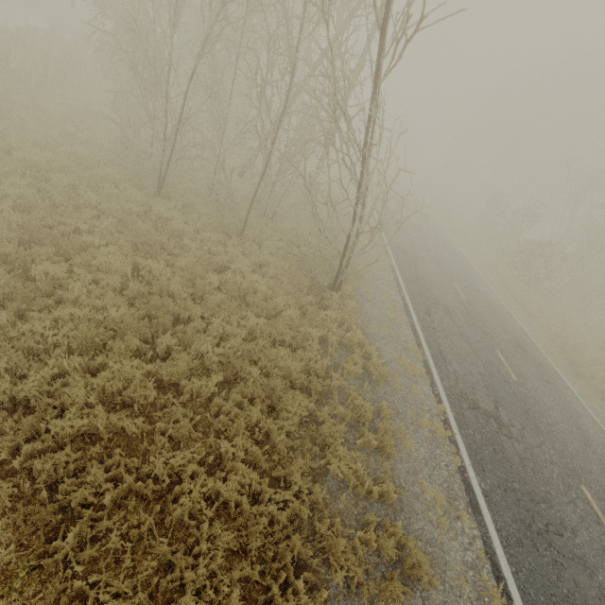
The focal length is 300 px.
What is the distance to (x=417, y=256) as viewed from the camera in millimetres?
16938

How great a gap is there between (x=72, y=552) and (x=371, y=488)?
15.3ft

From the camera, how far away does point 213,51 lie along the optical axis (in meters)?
9.62

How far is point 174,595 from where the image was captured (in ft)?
13.2

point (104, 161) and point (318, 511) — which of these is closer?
point (318, 511)

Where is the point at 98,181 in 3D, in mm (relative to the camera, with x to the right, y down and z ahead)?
(-6871, -4097, 10203)

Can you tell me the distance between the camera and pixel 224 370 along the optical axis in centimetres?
667

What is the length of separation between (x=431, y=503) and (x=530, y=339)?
11855 millimetres

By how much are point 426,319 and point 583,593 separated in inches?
306

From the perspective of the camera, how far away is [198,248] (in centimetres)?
985

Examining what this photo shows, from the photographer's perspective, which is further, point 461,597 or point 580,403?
point 580,403

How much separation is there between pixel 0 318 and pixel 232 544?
18.5 feet

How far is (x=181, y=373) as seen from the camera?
6113 mm

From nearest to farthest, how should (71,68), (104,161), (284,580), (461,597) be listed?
(284,580), (461,597), (104,161), (71,68)

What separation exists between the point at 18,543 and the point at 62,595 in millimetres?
874

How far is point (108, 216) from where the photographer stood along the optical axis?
359 inches

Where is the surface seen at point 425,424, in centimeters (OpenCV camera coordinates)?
(313, 310, 766)

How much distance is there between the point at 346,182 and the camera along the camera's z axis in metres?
23.6

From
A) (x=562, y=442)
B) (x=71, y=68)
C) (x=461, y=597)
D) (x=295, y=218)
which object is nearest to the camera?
(x=461, y=597)

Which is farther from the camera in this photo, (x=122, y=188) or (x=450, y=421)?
(x=122, y=188)
